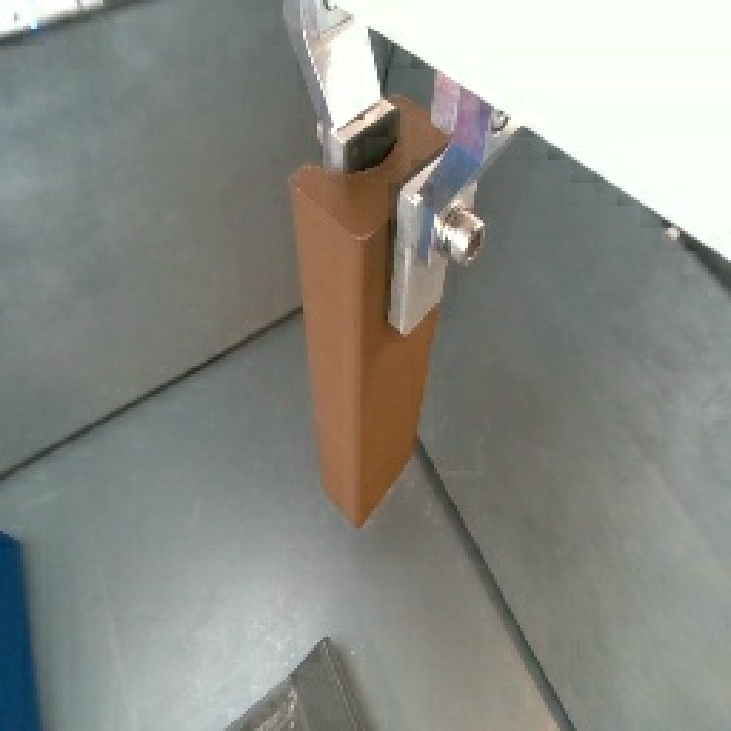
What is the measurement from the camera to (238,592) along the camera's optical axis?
0.324m

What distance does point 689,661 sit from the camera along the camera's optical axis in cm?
25.5

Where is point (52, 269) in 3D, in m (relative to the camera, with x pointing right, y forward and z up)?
(-0.231, 0.336, 0.056)

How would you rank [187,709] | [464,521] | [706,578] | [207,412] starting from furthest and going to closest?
[207,412]
[464,521]
[187,709]
[706,578]

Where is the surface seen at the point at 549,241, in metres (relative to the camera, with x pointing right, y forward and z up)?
(0.135, 0.311, 0.067)

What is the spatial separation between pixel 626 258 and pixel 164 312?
345mm

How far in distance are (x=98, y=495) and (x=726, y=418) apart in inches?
16.84

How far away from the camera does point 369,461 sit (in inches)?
7.98

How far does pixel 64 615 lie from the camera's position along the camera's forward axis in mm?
315

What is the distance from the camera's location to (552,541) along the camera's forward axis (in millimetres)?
300

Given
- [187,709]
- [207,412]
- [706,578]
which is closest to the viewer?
[706,578]

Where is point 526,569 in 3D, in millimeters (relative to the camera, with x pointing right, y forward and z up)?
(118, 308, -105)

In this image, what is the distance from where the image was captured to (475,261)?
1.127 feet

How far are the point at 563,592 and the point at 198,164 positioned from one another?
36.2 centimetres

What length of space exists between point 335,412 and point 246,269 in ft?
0.787

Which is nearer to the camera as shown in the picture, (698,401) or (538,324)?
(698,401)

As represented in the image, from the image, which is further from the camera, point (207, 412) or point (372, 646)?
point (207, 412)

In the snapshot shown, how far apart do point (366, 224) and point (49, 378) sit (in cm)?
33.4

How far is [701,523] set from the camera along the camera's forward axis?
0.255 m

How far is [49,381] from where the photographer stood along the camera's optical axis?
348mm

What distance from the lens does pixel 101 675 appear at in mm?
301

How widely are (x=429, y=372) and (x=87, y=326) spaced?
0.898ft
